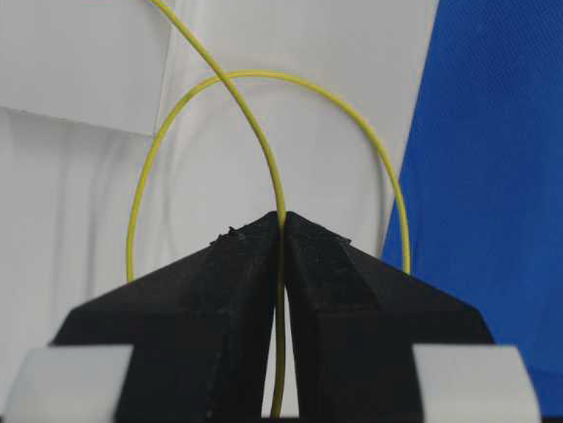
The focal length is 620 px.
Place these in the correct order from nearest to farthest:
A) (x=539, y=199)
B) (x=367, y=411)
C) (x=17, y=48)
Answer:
1. (x=367, y=411)
2. (x=17, y=48)
3. (x=539, y=199)

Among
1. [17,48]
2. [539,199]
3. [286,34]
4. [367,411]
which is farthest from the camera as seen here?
[539,199]

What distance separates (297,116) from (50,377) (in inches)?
6.49

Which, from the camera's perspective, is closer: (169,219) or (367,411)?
(367,411)

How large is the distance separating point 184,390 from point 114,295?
0.026 m

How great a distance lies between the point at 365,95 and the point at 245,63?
0.044 metres

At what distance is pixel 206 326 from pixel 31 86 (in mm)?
148

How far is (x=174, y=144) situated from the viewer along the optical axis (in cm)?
22.2

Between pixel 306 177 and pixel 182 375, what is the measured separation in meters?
0.162

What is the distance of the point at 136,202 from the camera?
0.211 metres

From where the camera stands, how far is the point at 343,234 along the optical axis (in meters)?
0.235

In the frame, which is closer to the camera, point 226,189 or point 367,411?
point 367,411

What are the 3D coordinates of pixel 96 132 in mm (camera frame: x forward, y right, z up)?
(219, -65, 28)

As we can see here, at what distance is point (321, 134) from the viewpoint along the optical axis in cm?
22.5

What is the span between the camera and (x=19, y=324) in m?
0.233

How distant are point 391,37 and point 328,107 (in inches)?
1.29

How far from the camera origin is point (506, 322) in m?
0.254

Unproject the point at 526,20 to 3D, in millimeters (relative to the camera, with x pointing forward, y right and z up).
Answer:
(225, 89, 69)

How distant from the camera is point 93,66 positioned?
0.195 m

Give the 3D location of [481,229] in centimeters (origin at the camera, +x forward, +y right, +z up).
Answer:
(24.4, 7.8, -0.7)

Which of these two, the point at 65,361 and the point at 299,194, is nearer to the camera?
the point at 65,361

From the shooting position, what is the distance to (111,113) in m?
0.199

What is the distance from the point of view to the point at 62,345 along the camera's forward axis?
0.248ft
